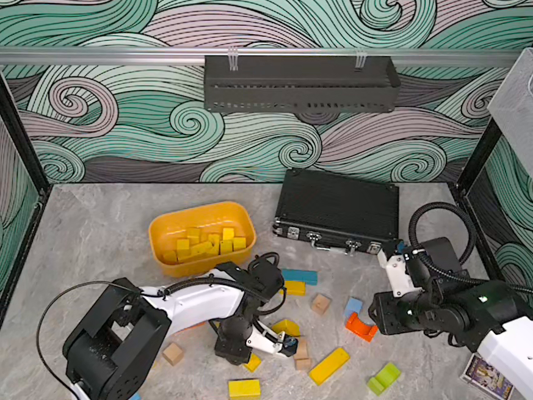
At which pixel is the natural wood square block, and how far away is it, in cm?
(320, 303), 97.3 cm
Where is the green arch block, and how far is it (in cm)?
(389, 375), 87.6 cm
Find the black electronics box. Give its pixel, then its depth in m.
(317, 208), 1.121 m
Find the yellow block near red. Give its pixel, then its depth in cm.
(239, 390), 84.0 cm
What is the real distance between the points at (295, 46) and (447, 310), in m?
0.664
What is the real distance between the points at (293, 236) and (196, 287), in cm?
52.4
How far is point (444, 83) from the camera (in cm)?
104.2
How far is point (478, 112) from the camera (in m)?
1.105
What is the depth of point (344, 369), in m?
0.905
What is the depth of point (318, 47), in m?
0.970
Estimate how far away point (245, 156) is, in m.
1.211
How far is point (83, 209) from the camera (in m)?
1.186
